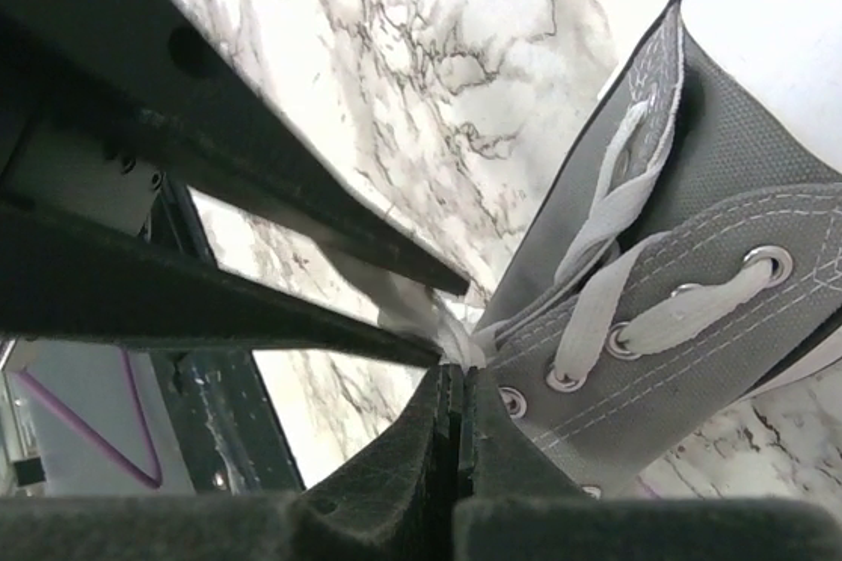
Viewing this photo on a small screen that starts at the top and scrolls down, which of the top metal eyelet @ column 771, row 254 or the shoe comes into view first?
the shoe

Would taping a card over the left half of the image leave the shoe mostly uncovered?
yes

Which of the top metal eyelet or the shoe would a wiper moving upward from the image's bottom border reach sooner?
the top metal eyelet

